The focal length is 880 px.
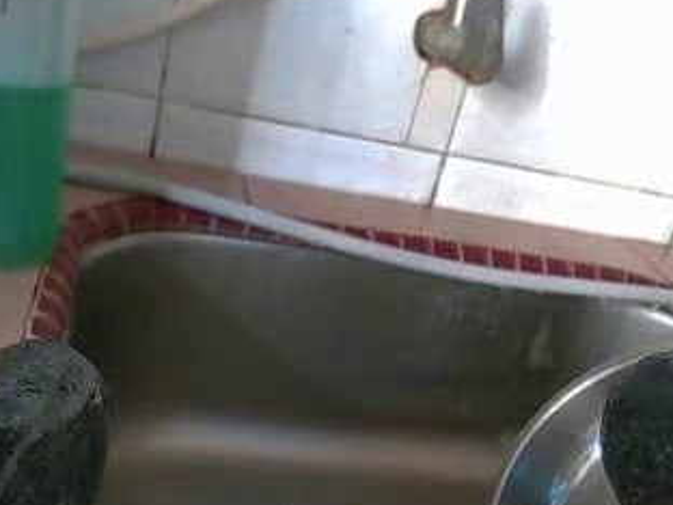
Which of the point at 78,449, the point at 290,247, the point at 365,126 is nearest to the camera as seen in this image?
the point at 78,449

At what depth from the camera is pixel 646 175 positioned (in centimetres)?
64.0

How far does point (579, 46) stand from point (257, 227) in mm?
255

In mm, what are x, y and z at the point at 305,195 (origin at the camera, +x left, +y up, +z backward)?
(22, 35, -563)

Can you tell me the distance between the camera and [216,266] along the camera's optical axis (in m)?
0.49

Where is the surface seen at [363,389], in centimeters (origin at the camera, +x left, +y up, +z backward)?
(-1.6, -9.0, -55.1)

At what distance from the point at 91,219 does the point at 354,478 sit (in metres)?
0.24

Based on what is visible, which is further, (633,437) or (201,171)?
(201,171)

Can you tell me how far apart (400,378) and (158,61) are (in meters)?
0.25

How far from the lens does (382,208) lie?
58.0cm

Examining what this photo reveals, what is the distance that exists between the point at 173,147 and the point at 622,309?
306 millimetres

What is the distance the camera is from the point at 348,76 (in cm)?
56.3

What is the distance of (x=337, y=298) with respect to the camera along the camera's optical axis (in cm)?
52.0

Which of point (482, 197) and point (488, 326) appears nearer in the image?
point (488, 326)

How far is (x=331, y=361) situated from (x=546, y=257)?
0.16 m

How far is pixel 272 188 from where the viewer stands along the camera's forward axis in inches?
21.88

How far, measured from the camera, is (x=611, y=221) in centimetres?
64.8

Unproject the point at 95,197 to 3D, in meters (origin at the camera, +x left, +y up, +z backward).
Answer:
(0.134, 0.029, -0.473)

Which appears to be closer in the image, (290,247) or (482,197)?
(290,247)

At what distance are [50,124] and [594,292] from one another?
34.3 centimetres

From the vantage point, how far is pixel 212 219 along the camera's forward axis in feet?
1.62

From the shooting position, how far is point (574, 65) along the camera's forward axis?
1.949 ft

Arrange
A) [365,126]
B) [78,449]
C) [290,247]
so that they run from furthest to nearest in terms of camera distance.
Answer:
[365,126] → [290,247] → [78,449]
